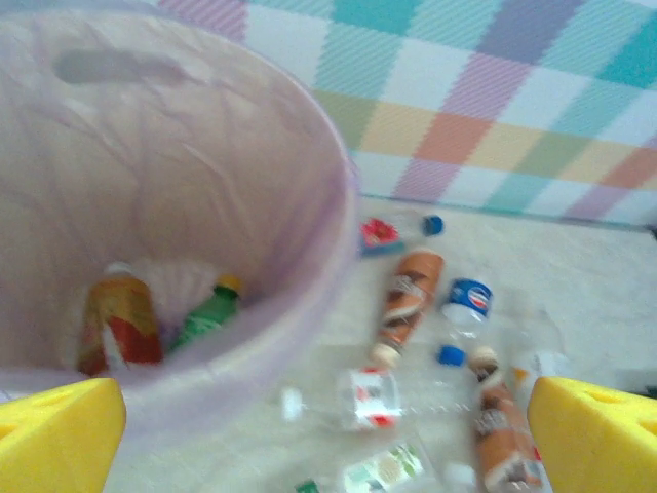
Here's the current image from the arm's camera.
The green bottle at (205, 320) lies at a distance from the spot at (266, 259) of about 3.6 inches.
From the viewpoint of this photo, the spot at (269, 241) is 15.5 inches away.
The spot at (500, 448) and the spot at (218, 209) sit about 15.5 inches from each other.
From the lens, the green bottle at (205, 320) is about 16.5 inches away.
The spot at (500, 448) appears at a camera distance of 16.9 inches.
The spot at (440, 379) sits 20.1 inches from the camera.
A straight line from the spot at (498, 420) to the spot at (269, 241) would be 12.7 inches long.
